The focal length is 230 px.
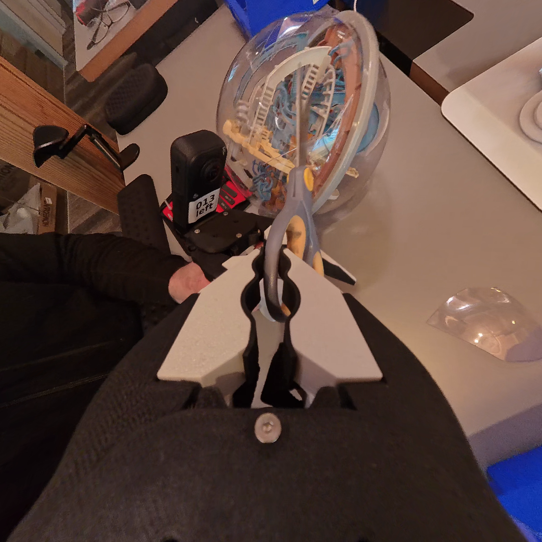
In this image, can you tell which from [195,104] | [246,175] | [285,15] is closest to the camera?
[246,175]

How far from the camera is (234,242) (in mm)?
220

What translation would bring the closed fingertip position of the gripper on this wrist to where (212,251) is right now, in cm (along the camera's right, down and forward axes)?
(-5.4, -0.3, 5.8)

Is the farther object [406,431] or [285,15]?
[285,15]

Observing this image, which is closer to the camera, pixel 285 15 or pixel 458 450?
pixel 458 450

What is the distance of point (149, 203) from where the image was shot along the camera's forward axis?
0.490 m

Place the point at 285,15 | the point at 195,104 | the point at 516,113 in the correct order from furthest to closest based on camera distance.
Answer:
1. the point at 195,104
2. the point at 285,15
3. the point at 516,113

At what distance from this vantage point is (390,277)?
29.6 centimetres

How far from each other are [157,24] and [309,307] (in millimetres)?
905

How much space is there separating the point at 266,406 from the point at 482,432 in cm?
23.8

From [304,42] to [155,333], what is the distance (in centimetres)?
24.5

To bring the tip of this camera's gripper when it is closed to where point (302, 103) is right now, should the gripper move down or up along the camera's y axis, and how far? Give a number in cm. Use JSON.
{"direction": "up", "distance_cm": 12.2}

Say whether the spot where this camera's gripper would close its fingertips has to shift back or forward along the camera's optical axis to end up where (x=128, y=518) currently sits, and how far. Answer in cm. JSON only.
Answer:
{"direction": "back", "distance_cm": 11.4}

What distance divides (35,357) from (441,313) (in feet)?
1.668

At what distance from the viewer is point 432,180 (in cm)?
30.5

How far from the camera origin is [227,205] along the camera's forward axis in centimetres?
41.8

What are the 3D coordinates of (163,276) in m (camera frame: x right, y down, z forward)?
(-0.170, 0.009, 0.360)

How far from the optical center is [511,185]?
271 millimetres

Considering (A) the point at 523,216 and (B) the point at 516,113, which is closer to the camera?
(A) the point at 523,216

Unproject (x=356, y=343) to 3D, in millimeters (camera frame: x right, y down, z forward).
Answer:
(28, 23, 74)

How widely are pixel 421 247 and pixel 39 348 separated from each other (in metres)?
0.514

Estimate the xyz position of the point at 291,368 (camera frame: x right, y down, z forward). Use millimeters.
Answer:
(7, 31, 73)

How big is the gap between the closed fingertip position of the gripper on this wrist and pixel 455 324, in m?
0.248

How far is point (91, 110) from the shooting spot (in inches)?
99.10

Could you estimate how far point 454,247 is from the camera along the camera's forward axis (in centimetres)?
27.8

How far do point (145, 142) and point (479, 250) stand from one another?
71.1 centimetres

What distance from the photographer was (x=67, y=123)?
0.675 meters
